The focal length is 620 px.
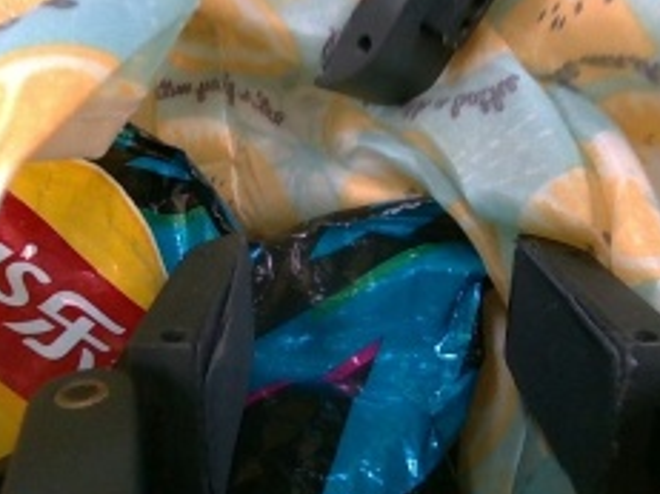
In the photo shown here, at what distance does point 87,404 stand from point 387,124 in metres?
0.081

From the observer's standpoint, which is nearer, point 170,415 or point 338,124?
point 170,415

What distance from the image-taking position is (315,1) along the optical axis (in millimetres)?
126

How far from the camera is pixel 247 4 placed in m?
0.127

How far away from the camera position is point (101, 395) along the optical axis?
66 mm

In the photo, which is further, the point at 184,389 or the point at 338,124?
the point at 338,124

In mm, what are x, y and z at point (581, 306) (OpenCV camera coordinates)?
(29, 7, 71)

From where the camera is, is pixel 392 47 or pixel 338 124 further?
pixel 338 124

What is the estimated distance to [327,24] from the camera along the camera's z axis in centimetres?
12.4

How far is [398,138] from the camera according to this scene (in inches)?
4.85

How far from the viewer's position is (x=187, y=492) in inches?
2.87

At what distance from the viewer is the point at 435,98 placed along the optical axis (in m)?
0.112

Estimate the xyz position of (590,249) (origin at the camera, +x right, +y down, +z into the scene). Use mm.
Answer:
(35, 0, 84)

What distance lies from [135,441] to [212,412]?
0.047 feet

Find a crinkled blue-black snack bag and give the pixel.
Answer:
(361,344)

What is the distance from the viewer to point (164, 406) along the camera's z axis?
0.071 meters
